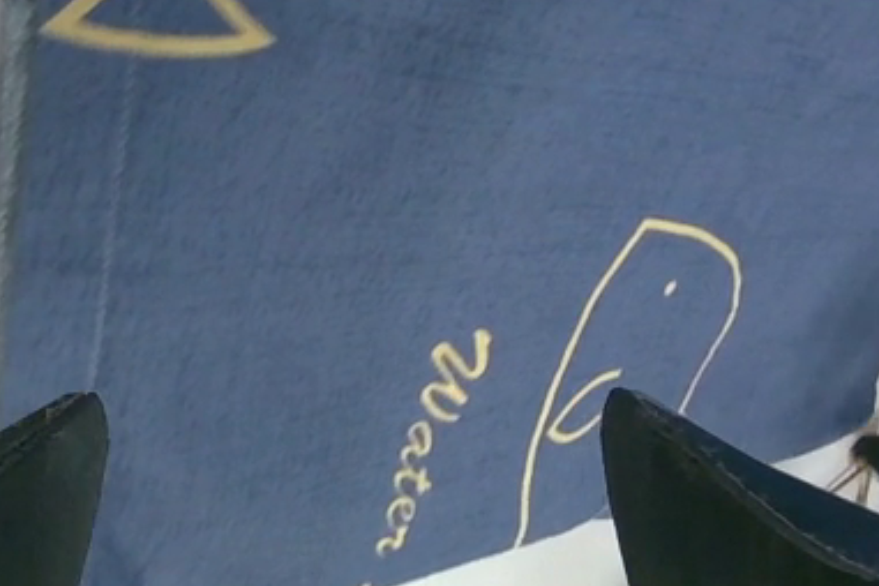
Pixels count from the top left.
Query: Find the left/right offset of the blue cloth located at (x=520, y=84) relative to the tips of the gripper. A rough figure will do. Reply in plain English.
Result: The left/right gap between the gripper fingers and the blue cloth measures 47 mm to the right.
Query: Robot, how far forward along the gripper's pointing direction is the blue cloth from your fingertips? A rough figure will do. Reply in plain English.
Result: Ignoring sideways offset, the blue cloth is ahead of the fingertips along the approach axis by 127 mm.
